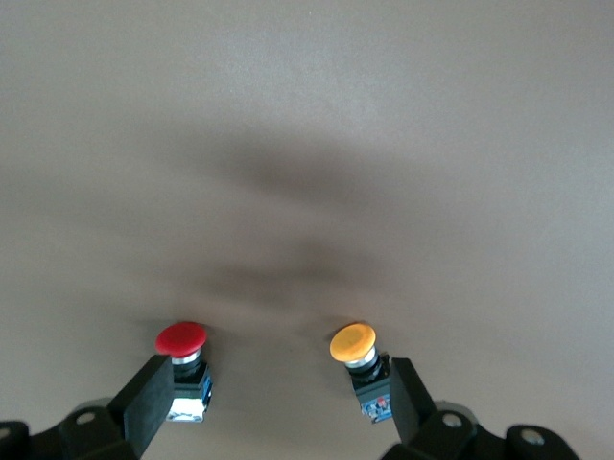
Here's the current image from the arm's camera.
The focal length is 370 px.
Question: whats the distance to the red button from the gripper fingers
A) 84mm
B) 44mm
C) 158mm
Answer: C

